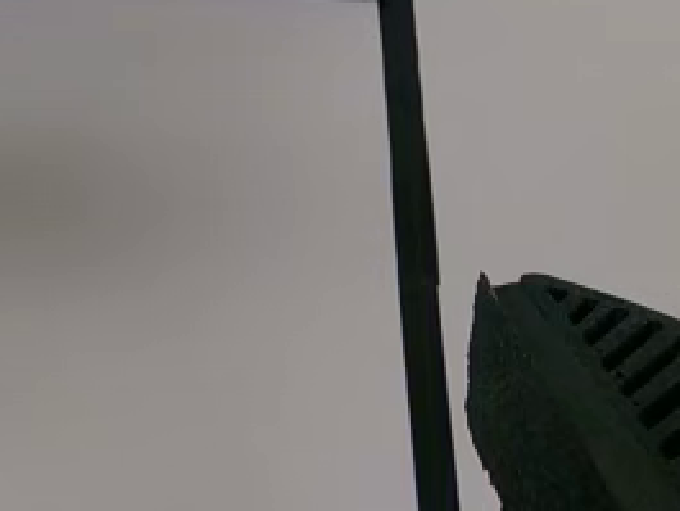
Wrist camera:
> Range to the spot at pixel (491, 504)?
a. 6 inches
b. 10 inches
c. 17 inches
c
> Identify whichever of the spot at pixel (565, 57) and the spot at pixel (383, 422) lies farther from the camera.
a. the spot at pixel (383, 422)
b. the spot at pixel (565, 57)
b
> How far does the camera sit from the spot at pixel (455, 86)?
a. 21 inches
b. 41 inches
a
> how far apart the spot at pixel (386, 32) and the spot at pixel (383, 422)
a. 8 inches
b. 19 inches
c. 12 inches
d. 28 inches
a
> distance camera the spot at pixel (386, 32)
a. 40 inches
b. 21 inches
b
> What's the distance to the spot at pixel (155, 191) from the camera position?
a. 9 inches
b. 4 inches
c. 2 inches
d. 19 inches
d
